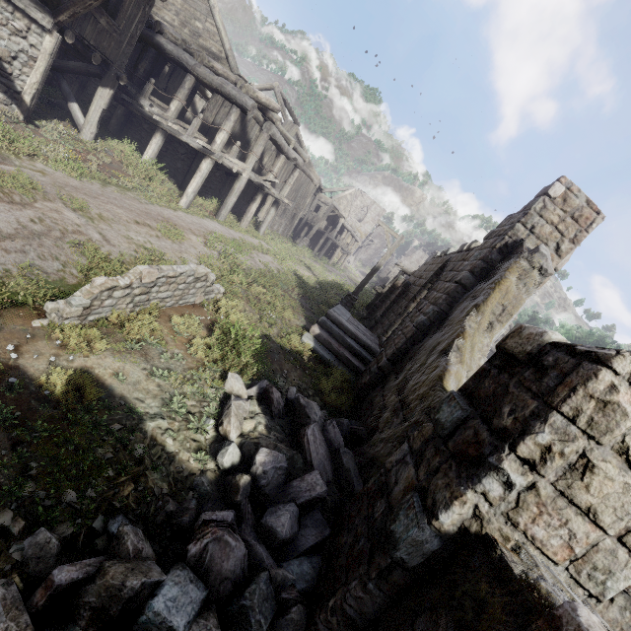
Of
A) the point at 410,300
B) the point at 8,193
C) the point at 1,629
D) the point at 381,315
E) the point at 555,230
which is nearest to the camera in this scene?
the point at 1,629

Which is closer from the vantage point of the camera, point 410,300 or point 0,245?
point 0,245

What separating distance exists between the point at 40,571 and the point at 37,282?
3784mm

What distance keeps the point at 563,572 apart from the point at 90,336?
229 inches

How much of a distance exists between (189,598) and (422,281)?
13687 millimetres

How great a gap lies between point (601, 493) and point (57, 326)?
6131 millimetres

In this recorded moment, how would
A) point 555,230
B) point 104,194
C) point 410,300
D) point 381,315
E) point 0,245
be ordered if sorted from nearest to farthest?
point 0,245 < point 555,230 < point 104,194 < point 410,300 < point 381,315

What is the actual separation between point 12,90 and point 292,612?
13.4 m

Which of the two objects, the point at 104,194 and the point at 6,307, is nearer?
the point at 6,307

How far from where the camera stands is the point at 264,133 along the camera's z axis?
14180mm

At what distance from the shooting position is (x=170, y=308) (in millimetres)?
6457

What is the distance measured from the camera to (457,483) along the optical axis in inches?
101

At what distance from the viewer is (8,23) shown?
7785mm

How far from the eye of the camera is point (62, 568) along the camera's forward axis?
2.40m

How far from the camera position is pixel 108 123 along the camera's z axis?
15477 mm

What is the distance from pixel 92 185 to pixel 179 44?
27.8 ft

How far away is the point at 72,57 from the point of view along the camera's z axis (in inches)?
616

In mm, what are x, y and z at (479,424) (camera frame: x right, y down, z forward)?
(1489, 988, 2861)

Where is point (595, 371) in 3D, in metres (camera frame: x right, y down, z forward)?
(1.94, 0.38, 2.18)

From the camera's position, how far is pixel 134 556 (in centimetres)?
278

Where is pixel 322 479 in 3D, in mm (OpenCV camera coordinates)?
(99, 2205, 4238)

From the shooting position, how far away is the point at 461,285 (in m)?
7.45

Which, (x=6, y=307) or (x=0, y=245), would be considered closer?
(x=6, y=307)
